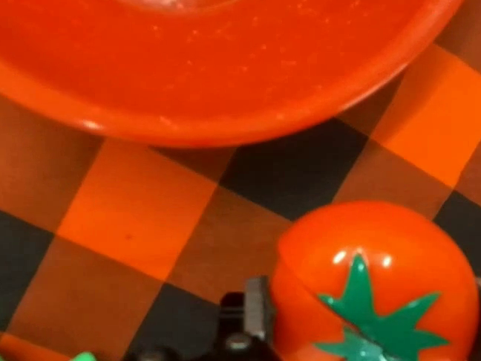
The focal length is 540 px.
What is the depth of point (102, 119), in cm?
13.0
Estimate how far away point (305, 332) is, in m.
0.147
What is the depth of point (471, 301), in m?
0.150
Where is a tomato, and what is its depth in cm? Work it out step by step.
Position in the image: (358, 234)
Edges: (275, 304), (478, 304)
Apparent span = 478 - 275 = 203 px
True span ≈ 5.6 cm
Depth = focal length × true span / apparent span = 540 × 5.6 / 203 = 14.9 cm
